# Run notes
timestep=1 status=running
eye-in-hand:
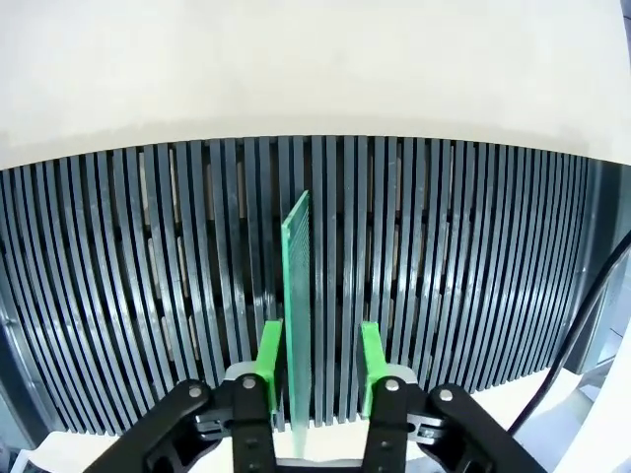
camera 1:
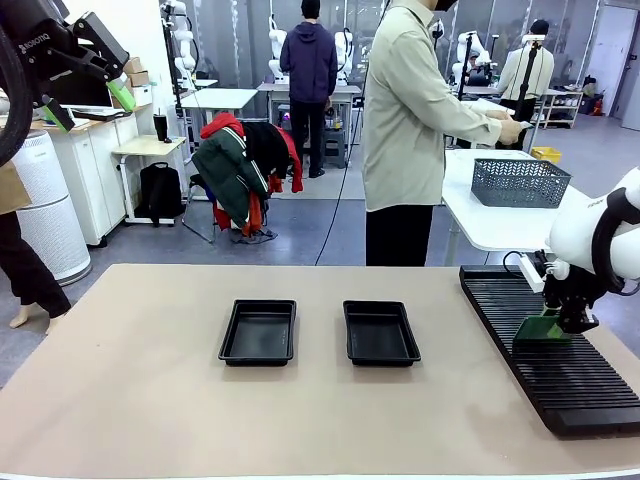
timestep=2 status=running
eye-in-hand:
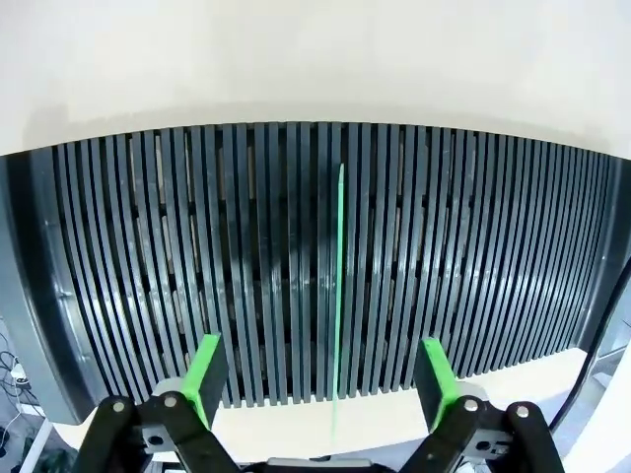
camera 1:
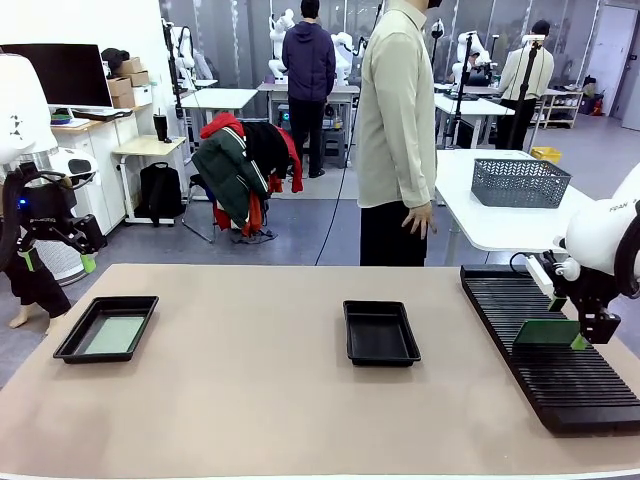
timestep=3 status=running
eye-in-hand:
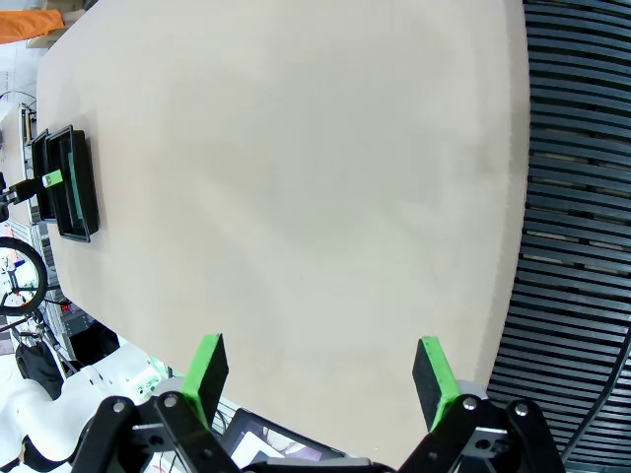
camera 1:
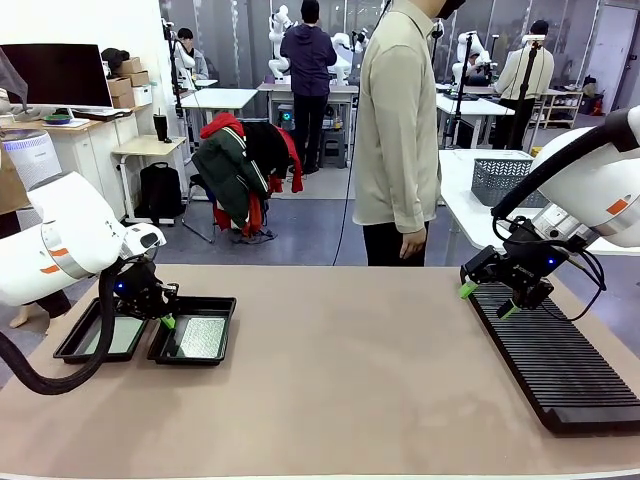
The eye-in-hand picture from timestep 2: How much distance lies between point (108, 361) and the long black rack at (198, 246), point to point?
10.4 cm
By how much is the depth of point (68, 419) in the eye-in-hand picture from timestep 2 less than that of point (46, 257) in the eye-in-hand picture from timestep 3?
125.6 cm
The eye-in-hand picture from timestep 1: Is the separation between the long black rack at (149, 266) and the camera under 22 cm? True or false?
true
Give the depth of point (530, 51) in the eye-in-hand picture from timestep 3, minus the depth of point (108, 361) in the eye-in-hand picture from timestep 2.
-4.0 cm
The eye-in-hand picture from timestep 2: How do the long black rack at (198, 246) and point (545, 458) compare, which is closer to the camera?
point (545, 458)
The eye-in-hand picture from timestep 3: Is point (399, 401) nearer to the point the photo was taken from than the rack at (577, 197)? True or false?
false
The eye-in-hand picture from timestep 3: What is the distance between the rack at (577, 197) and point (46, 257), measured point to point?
197.7 cm
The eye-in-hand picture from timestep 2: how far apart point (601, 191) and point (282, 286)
25.7 cm
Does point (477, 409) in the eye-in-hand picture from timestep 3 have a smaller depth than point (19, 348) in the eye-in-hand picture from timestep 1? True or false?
true
